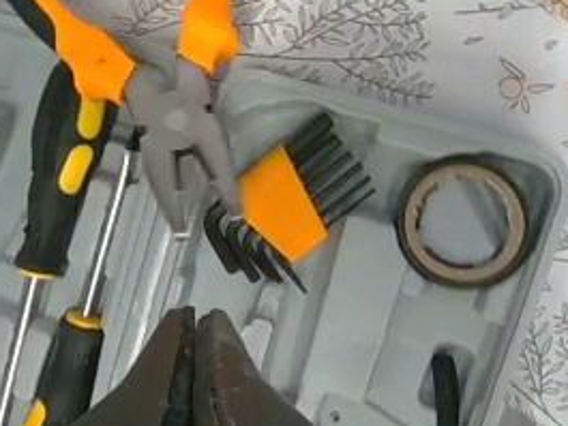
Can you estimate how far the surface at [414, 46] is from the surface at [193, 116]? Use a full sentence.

Measured in 3D, the distance from the surface at [193, 116] to the surface at [414, 46] is 0.08 m.

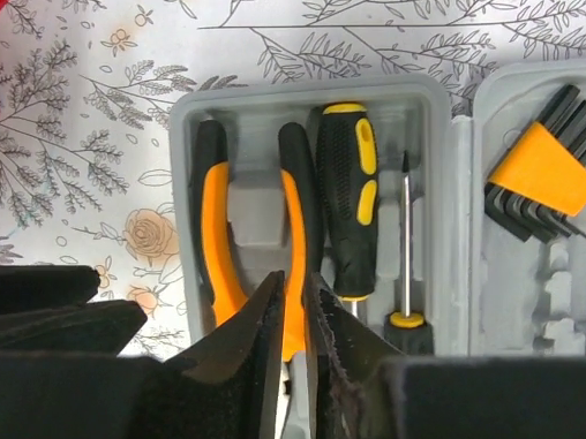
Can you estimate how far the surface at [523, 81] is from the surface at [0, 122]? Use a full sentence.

Measured in 3D, the distance from the surface at [0, 122] to the surface at [523, 81] is 0.26 m.

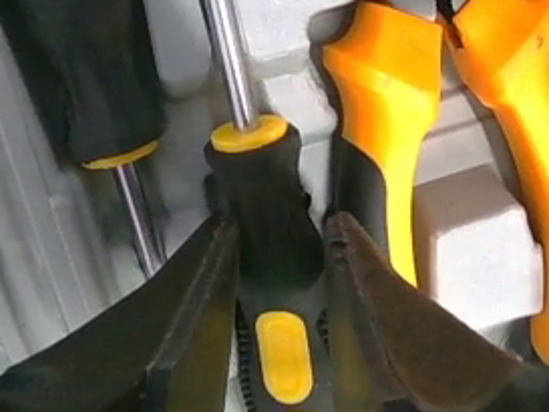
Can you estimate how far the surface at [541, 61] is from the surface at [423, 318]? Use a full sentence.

Measured in 3D, the distance from the surface at [423, 318] to the surface at [541, 61] is 0.07 m.

